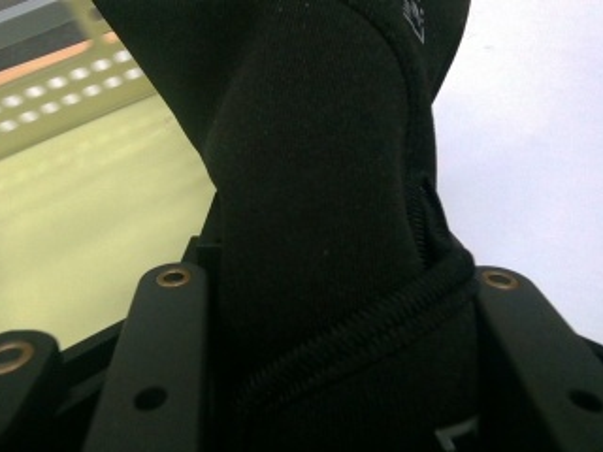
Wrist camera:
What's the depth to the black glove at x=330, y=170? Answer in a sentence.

Seen from the camera, the black glove at x=330, y=170 lies at a depth of 7.0cm.

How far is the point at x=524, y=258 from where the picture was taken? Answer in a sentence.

The distance between the lens and the point at x=524, y=258 is 23.8cm.

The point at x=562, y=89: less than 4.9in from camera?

Nope

